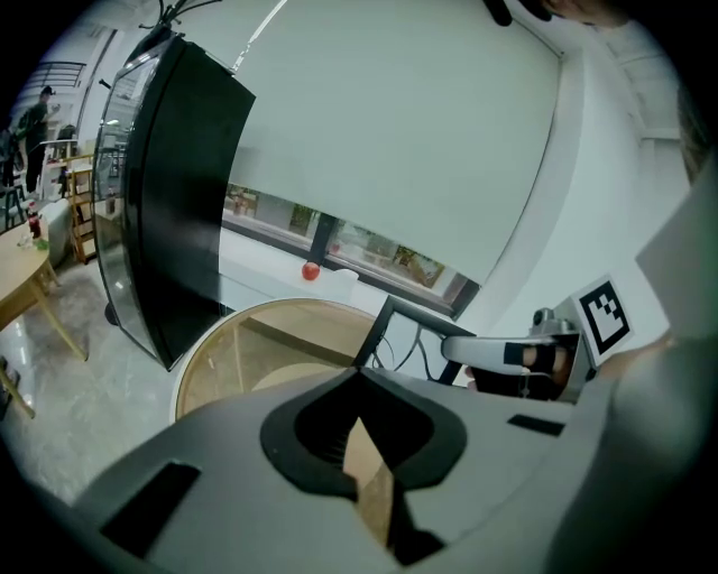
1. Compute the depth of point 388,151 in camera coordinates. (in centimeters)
About 59.9 centimeters.
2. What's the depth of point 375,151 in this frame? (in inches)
It's 23.7 inches away.
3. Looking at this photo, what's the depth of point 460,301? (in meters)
Estimated at 0.983 meters.
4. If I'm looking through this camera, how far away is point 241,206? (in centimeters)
Approximately 91.1 centimeters.
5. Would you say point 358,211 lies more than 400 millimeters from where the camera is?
Yes
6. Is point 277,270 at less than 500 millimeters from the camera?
No
